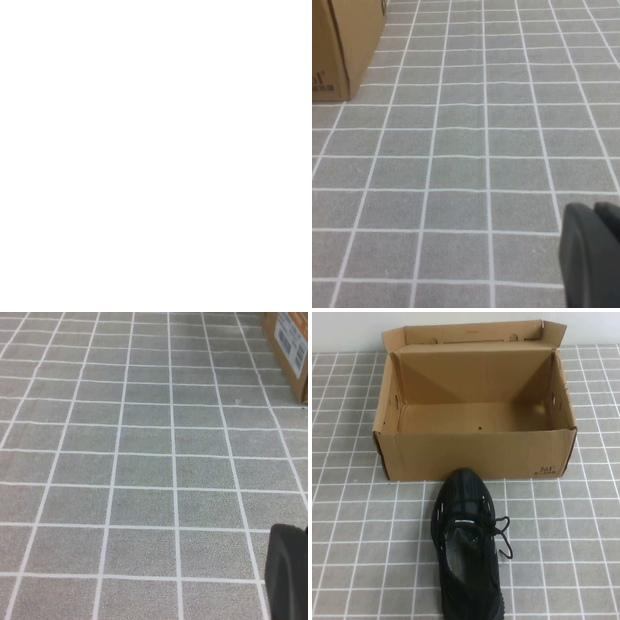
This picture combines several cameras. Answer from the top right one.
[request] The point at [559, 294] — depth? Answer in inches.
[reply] 9.3 inches
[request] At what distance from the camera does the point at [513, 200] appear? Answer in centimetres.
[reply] 29.2 centimetres
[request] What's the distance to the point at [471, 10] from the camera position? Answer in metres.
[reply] 0.563 metres
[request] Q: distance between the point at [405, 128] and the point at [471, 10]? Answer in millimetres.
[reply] 282 millimetres
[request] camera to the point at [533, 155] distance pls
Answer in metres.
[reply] 0.330 metres
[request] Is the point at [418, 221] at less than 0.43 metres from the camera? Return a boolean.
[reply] True
